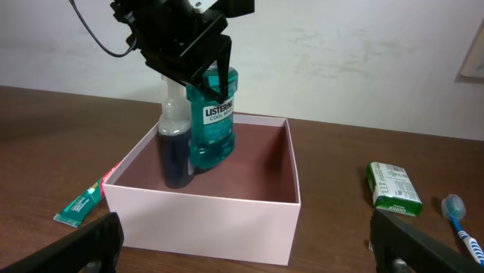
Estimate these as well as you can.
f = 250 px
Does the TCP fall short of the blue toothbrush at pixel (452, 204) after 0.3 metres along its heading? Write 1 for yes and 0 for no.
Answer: 0
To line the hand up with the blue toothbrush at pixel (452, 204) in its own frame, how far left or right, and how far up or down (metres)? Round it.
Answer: Shift 0.29 metres right and 0.15 metres down.
